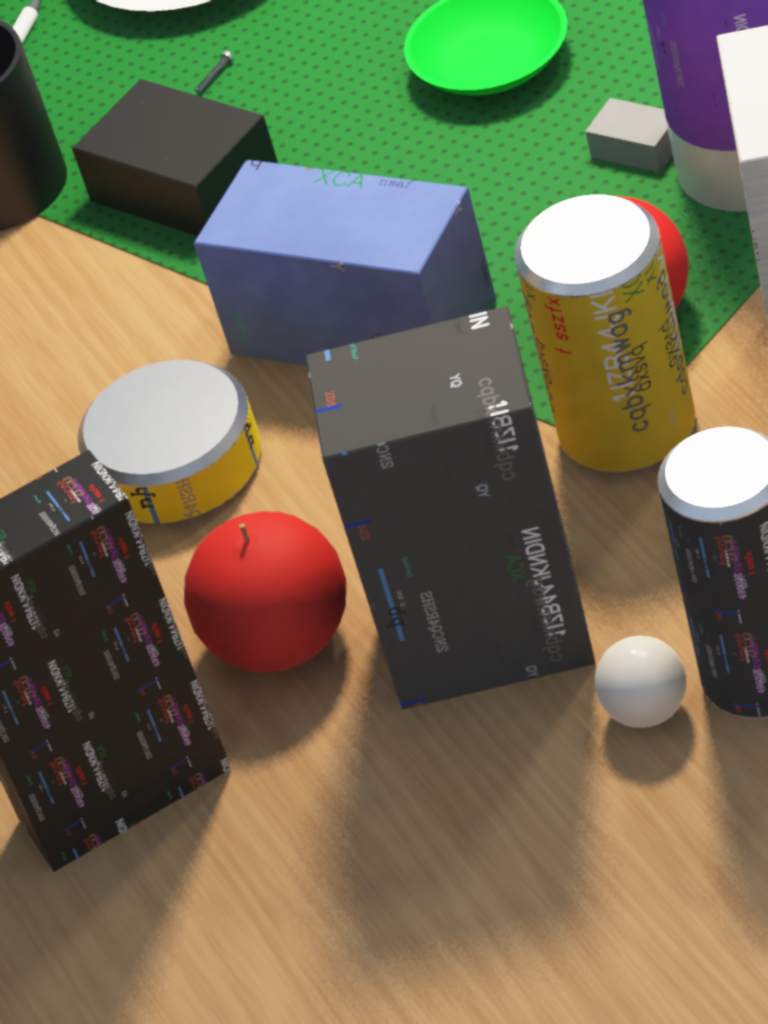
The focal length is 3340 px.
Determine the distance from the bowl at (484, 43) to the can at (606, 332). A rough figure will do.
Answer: About 0.4 metres.
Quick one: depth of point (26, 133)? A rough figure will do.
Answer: 1.8 metres.
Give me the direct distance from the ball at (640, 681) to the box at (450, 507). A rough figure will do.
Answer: Looks like 0.1 metres.
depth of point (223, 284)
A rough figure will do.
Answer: Somewhere near 1.6 metres.
